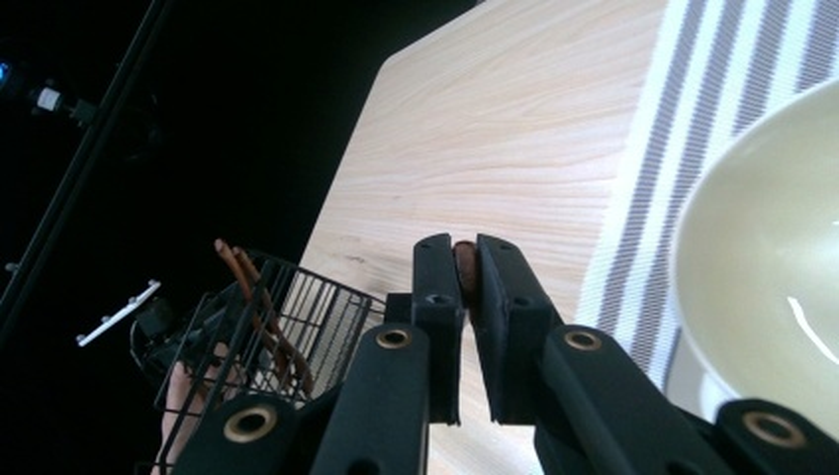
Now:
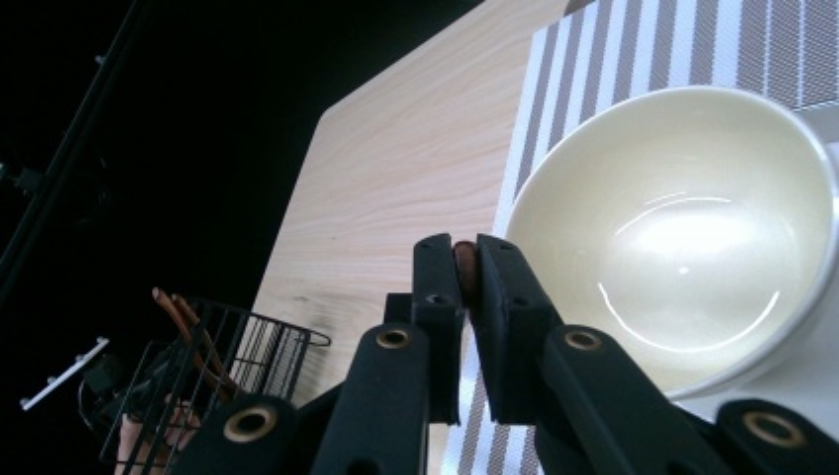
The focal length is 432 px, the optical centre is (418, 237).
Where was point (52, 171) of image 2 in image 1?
[106, 104]
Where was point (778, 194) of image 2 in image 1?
out of view
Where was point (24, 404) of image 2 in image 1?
[80, 340]
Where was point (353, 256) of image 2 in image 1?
[420, 219]
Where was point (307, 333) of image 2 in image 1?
[368, 299]
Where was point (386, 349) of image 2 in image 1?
on the gripper
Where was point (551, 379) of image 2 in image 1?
on the gripper
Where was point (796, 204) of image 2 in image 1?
out of view
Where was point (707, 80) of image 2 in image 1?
out of view
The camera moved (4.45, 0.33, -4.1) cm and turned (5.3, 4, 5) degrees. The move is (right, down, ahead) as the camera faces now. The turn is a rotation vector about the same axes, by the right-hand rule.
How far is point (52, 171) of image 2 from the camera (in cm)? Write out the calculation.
In image 1: (106, 104)
Lens distortion: small
Without the rotation = (106, 104) rotated by (-5.3, -4, -5) degrees = (56, 170)
Shift in x = 56 - 52 = 4 px, too small to triangulate
Depth by eye: about 94.8 cm
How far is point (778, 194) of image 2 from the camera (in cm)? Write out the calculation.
In image 1: out of view, so can't triangulate
Depth by eye: about 16.1 cm
